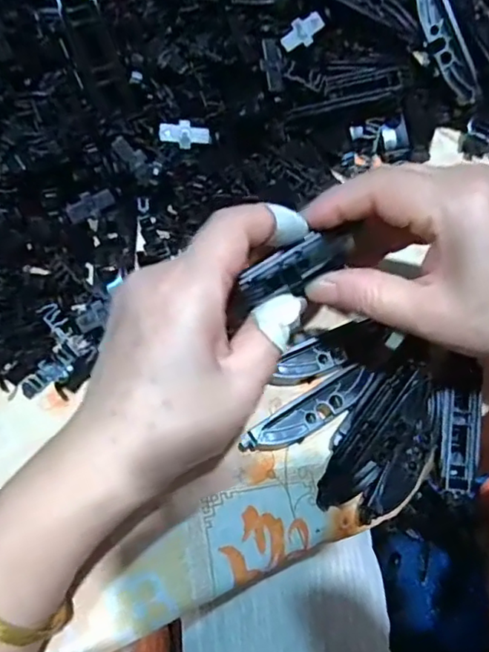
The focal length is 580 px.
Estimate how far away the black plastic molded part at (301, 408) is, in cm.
29.3
